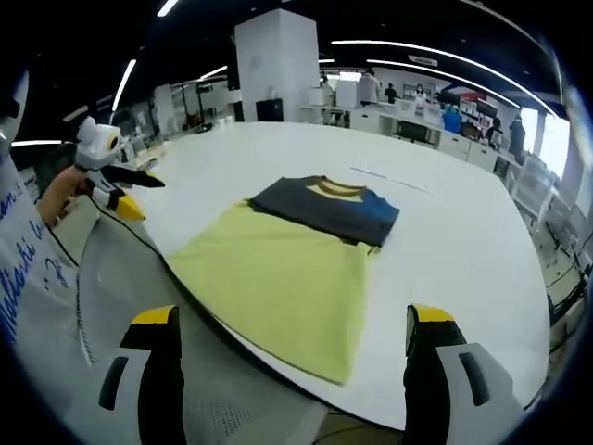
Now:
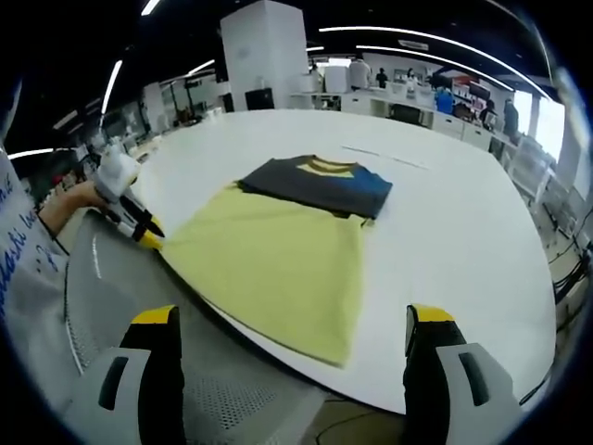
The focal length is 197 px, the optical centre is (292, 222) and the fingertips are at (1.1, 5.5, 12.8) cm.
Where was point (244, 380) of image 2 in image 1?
[245, 391]
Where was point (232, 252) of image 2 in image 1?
[241, 271]
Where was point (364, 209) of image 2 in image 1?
[371, 236]
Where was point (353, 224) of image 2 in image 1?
[360, 252]
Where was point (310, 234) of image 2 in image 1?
[318, 258]
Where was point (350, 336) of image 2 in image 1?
[352, 356]
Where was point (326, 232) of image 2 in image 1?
[333, 257]
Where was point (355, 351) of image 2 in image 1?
[356, 369]
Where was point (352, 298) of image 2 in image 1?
[355, 322]
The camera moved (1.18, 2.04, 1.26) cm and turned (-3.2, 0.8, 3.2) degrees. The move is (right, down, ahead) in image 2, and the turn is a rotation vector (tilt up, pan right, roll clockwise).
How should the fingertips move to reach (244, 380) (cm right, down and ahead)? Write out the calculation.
Same point in image 1: (245, 391)
Lens distortion: too large to triangulate
Estimated depth ≈ 16.5 cm
Right of the camera ≈ -5.5 cm
Down from the camera ≈ 17.9 cm
From the fingertips = (right, down, depth) - fingertips = (-5.5, 17.9, 16.5) - (1.1, 5.5, 12.8) = (-6.6, 12.4, 3.7) cm
Is that point where the fingertips would close? no
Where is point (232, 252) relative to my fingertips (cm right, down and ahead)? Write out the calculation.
Same point in image 1: (241, 271)
Lens distortion: too large to triangulate
Estimated depth ≈ 30.0 cm
Right of the camera ≈ -9.7 cm
Down from the camera ≈ 4.7 cm
From the fingertips = (right, down, depth) - fingertips = (-9.7, 4.7, 30.0) - (1.1, 5.5, 12.8) = (-10.8, -0.8, 17.2) cm
Is that point where the fingertips would close? no
